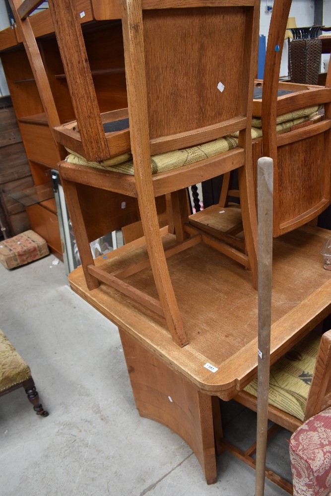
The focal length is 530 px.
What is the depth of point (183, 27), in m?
1.418
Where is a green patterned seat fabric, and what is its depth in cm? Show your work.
Position in the image: (161, 158)
Edge pixels: (67, 161), (236, 145)
Span in pixels = sqrt((236 - 67)^2 + (161 - 145)^2) = 170 px
Actual span: about 50.1 cm
Depth = focal length * actual span / span in pixels = 530 * 50.1 / 170 = 156.2 cm
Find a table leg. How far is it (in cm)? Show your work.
Position in the image: (174, 403)
Edge pixels: (120, 329), (216, 478)
Span in pixels = sqrt((216 - 120)^2 + (478 - 329)^2) = 177 px
Actual span: about 69.4 cm
Depth = focal length * actual span / span in pixels = 530 * 69.4 / 177 = 207.8 cm
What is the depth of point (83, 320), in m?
3.225
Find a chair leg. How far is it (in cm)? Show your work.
Position in the image: (79, 230)
Edge pixels: (60, 168), (94, 288)
Span in pixels = sqrt((94 - 60)^2 + (288 - 168)^2) = 125 px
Actual span: about 43.8 cm
Depth = focal length * actual span / span in pixels = 530 * 43.8 / 125 = 185.7 cm
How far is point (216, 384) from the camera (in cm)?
151.2
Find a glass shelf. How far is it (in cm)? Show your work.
Position in the image: (33, 194)
Edge pixels: (11, 197), (53, 190)
Span in pixels = sqrt((53 - 11)^2 + (197 - 190)^2) = 43 px
Actual span: about 31.2 cm
Depth = focal length * actual span / span in pixels = 530 * 31.2 / 43 = 384.6 cm
